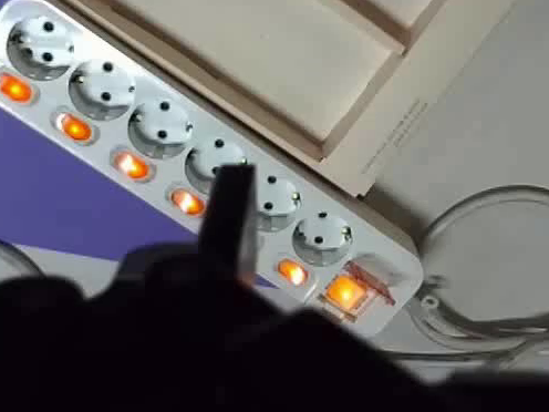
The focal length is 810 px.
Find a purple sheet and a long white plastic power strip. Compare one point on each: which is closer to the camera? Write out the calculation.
Purple sheet: at (49, 204), depth ≈ 55.1 cm
Long white plastic power strip: at (59, 73), depth ≈ 48.9 cm
Depths: 48.9 < 55.1
Closer: long white plastic power strip
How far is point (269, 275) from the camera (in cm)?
53.6
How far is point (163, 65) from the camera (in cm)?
49.8
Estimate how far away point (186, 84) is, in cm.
50.6
